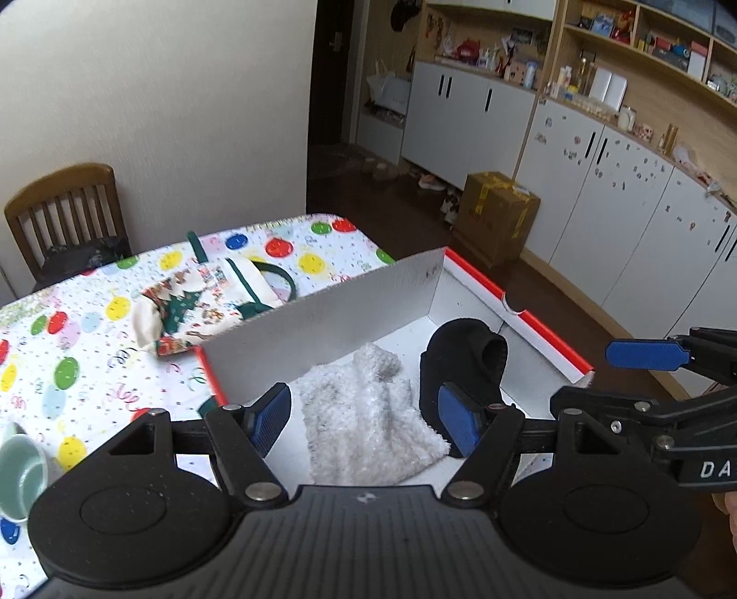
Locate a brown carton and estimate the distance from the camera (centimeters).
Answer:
[498,217], 167.2 centimeters

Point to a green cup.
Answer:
(21, 466)

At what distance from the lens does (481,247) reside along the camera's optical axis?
6.054ft

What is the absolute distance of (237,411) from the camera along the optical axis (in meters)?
0.100

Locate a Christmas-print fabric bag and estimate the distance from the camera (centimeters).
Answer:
(203, 304), 39.1 centimeters

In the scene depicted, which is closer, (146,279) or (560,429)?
(560,429)

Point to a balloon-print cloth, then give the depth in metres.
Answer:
(92, 332), 0.354 metres

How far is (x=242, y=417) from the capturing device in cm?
10.0

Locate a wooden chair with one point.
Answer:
[65,217]

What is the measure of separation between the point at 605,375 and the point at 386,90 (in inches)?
102.34

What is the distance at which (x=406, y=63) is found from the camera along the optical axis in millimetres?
2243

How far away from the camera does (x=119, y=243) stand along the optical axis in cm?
86.9

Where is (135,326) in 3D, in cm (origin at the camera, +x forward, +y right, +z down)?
(32.8, -26.2, 2.1)

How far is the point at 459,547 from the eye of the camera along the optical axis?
0.145ft

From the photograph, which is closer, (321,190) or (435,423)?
(435,423)

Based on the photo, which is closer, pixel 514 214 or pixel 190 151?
pixel 190 151

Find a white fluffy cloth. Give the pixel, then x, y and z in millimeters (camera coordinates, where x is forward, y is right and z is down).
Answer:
[369, 415], at (297, 3, 96)

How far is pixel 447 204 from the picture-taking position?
7.141 feet

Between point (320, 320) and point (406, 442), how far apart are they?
0.139 m

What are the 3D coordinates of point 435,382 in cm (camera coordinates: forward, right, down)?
(32.8, 6.8, 7.3)

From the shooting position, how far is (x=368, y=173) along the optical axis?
2.581 meters

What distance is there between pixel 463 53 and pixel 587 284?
1.785m

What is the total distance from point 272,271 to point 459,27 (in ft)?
8.413
